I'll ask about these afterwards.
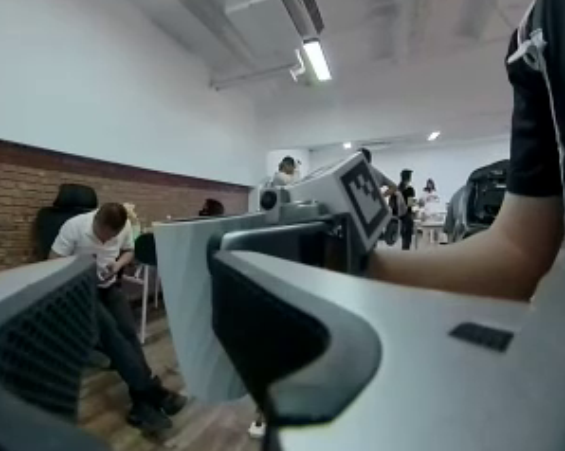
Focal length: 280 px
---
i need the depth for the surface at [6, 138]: The surface at [6, 138] sits 104 cm from the camera.
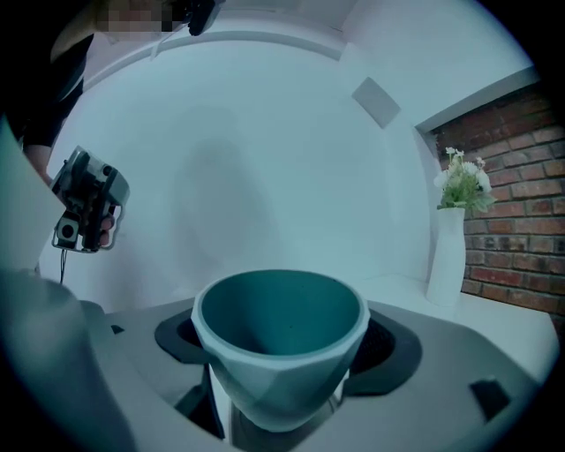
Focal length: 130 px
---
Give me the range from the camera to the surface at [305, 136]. The camera's distance to the surface at [305, 136] comes out to 39 cm.
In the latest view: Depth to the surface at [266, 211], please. The camera's distance to the surface at [266, 211] comes out to 37 cm.
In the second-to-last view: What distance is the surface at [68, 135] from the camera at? Looking through the camera, the surface at [68, 135] is about 145 cm away.
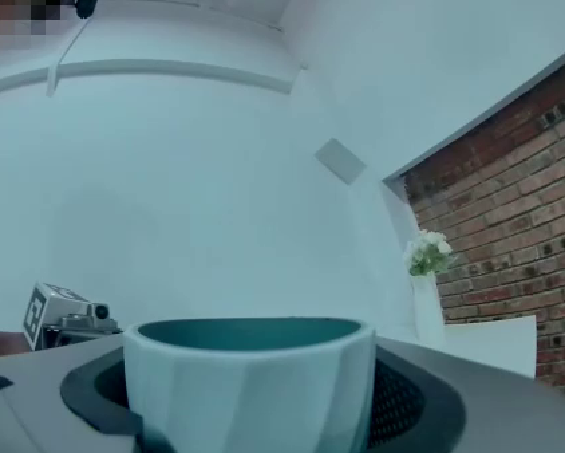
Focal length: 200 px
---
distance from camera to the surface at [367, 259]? The camera is separated from the surface at [367, 259] by 86 cm.
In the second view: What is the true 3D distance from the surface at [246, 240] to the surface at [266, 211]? Measured point to point, the surface at [246, 240] and the surface at [266, 211] are 10 cm apart.
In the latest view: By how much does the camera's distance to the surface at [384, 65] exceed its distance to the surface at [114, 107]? Along the optical axis, the surface at [384, 65] lies beyond the surface at [114, 107] by 17 cm.
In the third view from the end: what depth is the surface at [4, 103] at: The camera sees the surface at [4, 103] at a depth of 96 cm.
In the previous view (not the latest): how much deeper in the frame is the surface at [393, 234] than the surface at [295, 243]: Along the optical axis, the surface at [393, 234] is offset behind the surface at [295, 243] by 7 cm.
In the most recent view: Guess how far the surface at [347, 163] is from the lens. Along the camera's viewing axis, the surface at [347, 163] is 86 cm out.
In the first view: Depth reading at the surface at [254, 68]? The photo places the surface at [254, 68] at a depth of 339 cm.
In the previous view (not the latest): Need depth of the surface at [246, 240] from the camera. The distance from the camera to the surface at [246, 240] is 35 cm.
